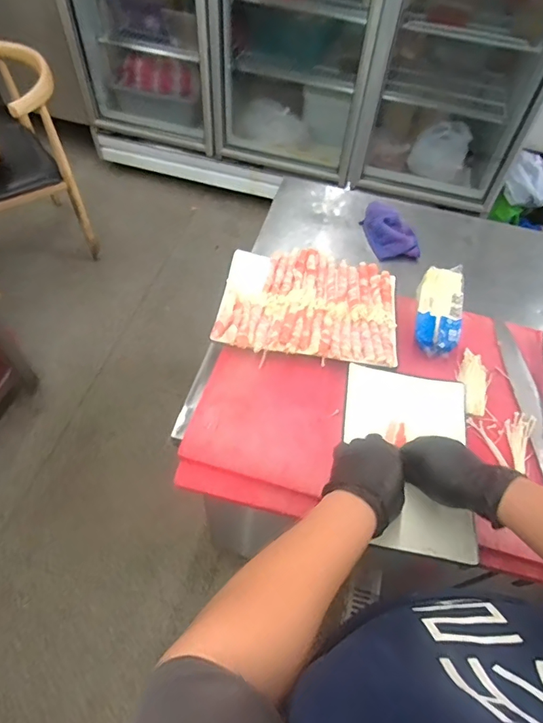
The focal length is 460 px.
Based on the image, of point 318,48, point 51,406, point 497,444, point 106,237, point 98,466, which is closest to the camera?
point 497,444

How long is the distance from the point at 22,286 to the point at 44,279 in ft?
0.580

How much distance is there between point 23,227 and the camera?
1944 mm

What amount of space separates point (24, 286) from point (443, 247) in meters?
1.465

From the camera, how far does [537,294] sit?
898mm

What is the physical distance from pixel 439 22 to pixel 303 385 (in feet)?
5.812

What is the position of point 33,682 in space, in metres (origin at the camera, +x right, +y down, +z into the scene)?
(-0.564, 0.758, 1.159)

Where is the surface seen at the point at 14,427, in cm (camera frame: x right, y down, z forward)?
(-77.9, 19.6, 143.1)

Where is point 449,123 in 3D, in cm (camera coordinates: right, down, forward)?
(73.0, -97.8, 178.5)

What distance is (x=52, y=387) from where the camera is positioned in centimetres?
151.6

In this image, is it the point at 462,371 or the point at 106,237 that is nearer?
the point at 462,371

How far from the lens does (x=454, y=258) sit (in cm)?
91.5

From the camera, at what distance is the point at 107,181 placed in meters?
2.000

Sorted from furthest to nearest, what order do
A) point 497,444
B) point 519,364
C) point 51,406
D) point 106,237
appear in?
point 106,237, point 51,406, point 519,364, point 497,444

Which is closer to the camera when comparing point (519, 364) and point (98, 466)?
point (519, 364)

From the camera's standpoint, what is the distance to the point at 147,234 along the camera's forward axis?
204.1 cm

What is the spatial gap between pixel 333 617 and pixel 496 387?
0.864 metres

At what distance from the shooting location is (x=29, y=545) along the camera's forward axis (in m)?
1.309

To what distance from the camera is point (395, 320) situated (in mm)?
747

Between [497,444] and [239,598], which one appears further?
[497,444]

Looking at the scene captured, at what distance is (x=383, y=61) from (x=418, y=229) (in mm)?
956

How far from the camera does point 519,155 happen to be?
1817 millimetres

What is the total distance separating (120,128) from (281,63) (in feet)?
2.591
